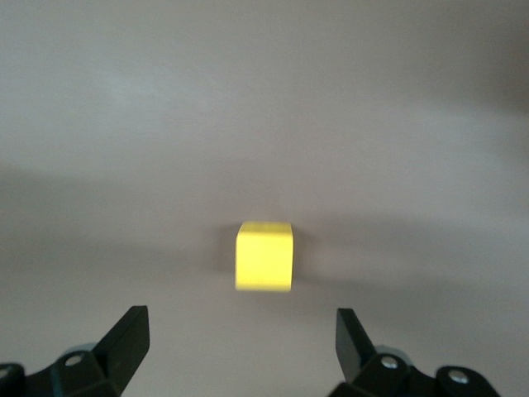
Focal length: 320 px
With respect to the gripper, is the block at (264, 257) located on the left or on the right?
Right.

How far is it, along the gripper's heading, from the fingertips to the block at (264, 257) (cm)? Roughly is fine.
12 centimeters.

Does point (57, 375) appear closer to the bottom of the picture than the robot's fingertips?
Yes.

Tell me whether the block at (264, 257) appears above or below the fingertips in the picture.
Above.

